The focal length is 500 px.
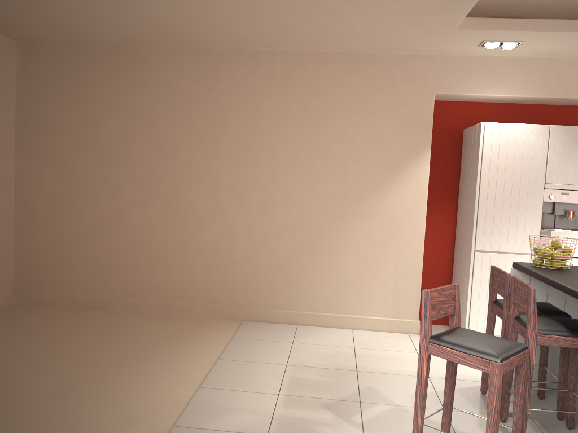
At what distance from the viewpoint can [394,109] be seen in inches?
210

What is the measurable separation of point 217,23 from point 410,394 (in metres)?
3.61

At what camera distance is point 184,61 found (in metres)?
5.51

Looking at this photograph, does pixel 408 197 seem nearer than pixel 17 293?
Yes

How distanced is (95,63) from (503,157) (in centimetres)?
448

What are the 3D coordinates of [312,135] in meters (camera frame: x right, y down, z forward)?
(0.25, -0.85, 5.43)

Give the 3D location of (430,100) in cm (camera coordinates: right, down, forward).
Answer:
(149, -119, 529)

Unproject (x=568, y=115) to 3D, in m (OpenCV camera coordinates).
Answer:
(3.11, -1.09, 5.58)

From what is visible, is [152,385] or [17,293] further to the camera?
[17,293]

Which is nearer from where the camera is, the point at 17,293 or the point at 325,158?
the point at 325,158

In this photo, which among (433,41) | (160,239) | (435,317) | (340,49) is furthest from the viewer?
(160,239)

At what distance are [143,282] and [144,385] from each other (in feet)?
6.74

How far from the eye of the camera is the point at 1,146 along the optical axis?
5.54 meters

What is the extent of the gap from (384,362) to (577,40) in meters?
3.42

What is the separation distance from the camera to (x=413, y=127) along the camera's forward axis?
5321 millimetres

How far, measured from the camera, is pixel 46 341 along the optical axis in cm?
467

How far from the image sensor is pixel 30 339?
15.4 ft

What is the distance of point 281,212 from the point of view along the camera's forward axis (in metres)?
5.52

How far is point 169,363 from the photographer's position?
14.0 ft

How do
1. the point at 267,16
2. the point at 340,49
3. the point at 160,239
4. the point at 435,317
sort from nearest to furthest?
the point at 435,317 < the point at 267,16 < the point at 340,49 < the point at 160,239

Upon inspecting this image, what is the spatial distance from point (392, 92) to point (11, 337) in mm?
4498

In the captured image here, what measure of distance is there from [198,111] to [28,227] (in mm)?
2414

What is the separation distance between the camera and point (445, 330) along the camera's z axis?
222 inches
